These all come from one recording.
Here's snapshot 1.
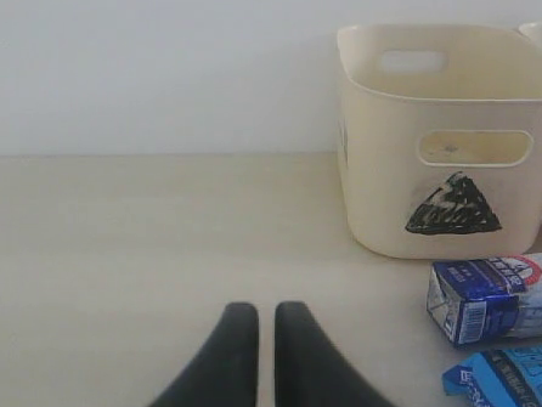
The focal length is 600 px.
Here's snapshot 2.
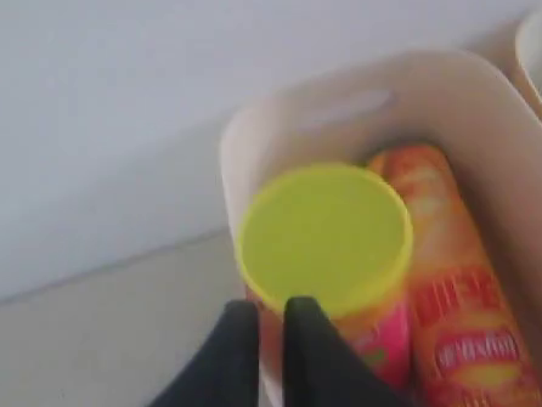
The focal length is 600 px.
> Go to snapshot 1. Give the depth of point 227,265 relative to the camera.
45.0 cm
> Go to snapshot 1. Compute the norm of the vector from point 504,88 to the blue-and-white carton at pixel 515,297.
25.2 cm
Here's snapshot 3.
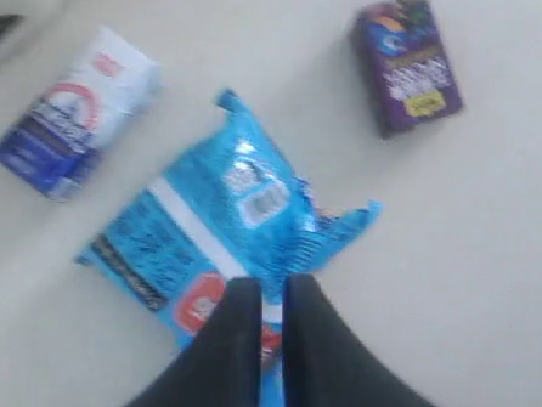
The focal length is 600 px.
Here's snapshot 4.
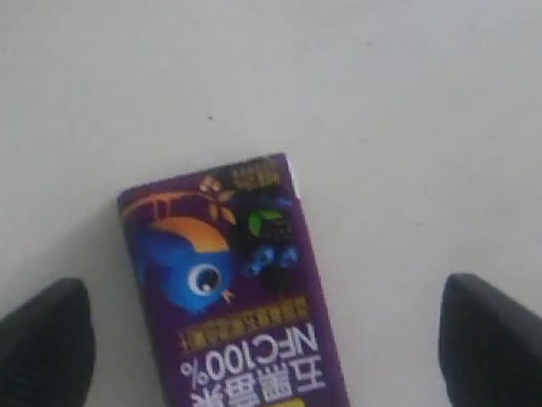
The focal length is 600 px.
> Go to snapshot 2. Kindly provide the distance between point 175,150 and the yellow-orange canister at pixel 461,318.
22.3 cm
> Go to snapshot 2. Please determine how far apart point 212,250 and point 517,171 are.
24.7 cm
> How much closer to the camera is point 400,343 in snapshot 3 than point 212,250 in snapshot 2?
12.9 cm
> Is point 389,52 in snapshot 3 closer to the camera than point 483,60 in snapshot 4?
No
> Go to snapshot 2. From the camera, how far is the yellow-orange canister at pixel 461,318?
36.2 cm
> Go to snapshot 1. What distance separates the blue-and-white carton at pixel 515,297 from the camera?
36.7 cm
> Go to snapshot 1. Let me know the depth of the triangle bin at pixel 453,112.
39.6 cm
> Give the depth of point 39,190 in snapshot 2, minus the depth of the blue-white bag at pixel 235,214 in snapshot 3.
8.3 cm
